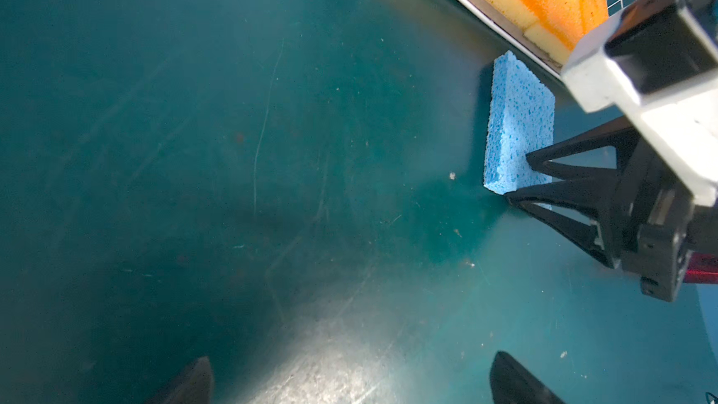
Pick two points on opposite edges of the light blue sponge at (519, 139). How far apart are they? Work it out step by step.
Physical span ≈ 10.8 cm
Edge pixels: (517, 188), (523, 63)
Span in pixels = √((523 - 517)² + (188 - 63)²) = 125 px
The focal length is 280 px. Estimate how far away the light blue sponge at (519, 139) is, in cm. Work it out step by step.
Distance from the camera = focal length · physical span / span in pixels = 280 · 10.8 / 125 = 24.2 cm
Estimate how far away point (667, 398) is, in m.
0.35
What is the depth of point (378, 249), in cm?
15.9
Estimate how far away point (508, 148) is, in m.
0.22
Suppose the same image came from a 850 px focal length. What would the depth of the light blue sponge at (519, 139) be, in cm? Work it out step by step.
Distance from the camera = focal length · physical span / span in pixels = 850 · 10.8 / 125 = 73.4 cm
